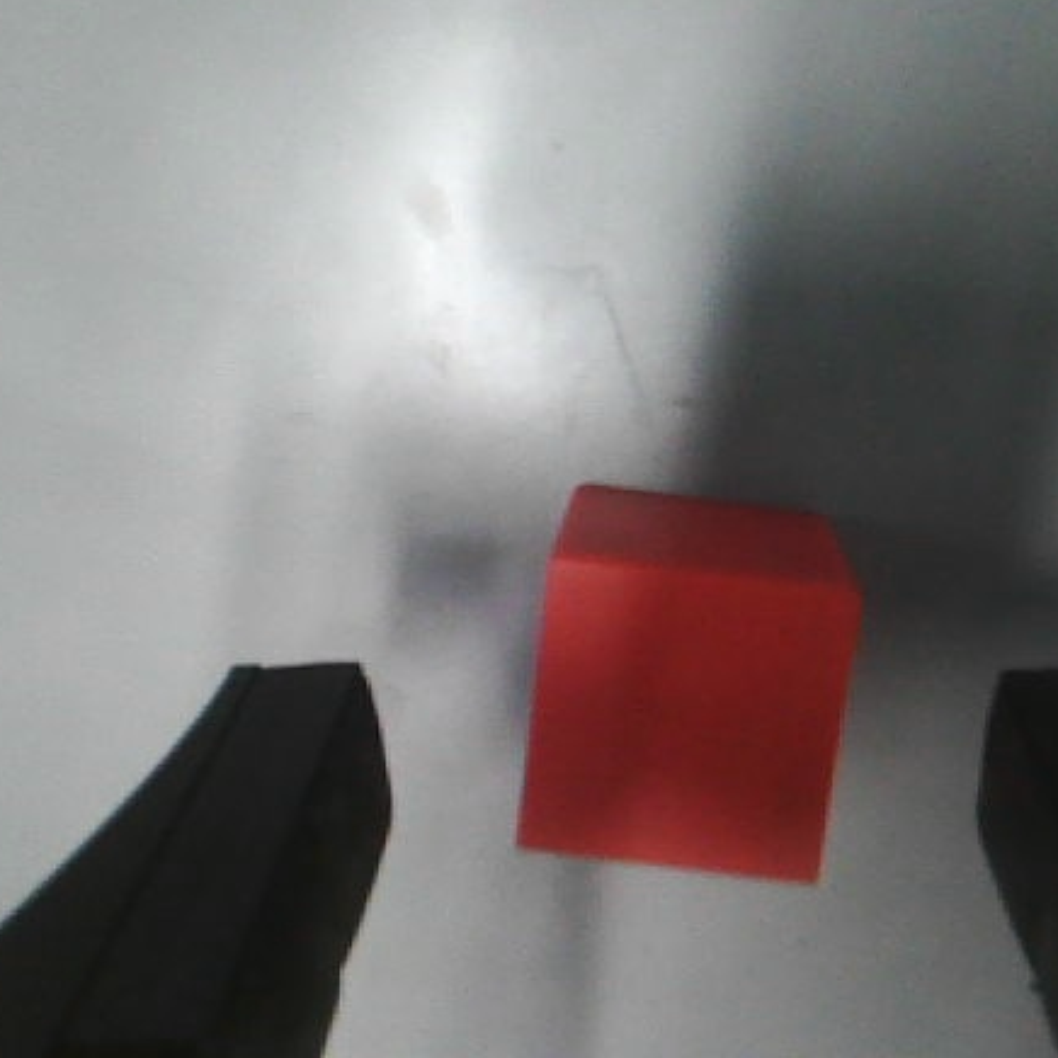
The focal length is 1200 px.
Query: Measure the width of the red block at (x=702, y=619) from the image.
Result: roughly 3.4 cm
Query: depth of the red block at (x=702, y=619)
Result: roughly 13.3 cm
